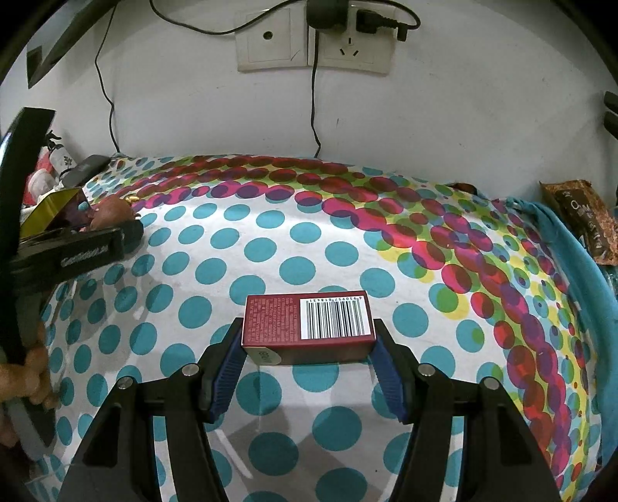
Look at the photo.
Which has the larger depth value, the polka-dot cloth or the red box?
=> polka-dot cloth
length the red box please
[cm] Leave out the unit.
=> 6.1
